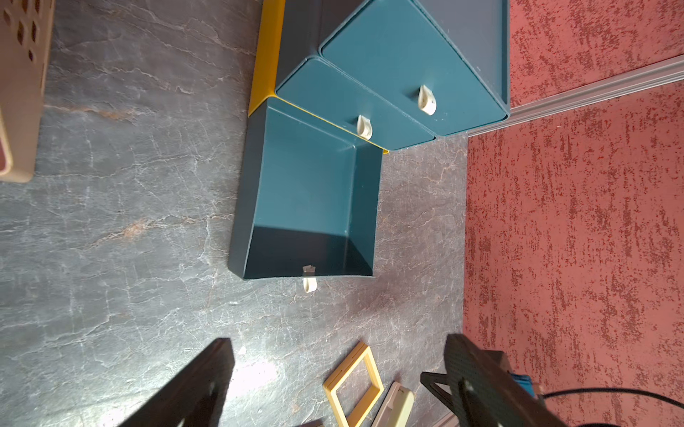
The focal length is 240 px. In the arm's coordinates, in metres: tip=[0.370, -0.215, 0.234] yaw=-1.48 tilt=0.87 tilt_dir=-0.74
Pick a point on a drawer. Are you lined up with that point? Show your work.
Drawer: pixel (390, 48)
Going straight down, the gripper lands at: (207, 273)
Gap right in the picture ≈ 0.067 m
Gap up in the picture ≈ 0.162 m
Picture right, in the arm's axes = (cos(yaw), sin(yaw)) = (cos(-1.48), sin(-1.48)) = (0.091, -0.996)
Picture up, in the arm's axes = (-sin(yaw), cos(yaw)) = (0.996, 0.091)
Move = gap right * picture right + gap up * picture up = 0.067 * (0.091, -0.996) + 0.162 * (0.996, 0.091) = (0.167, -0.052) m
Goal = tip + move = (0.370, -0.215) + (0.167, -0.052) = (0.537, -0.267) m
Length of the move = sqrt(0.167^2 + (-0.052)^2) = 0.175 m
Lined up (within 0.02 m)? 0.175 >= 0.02, so no
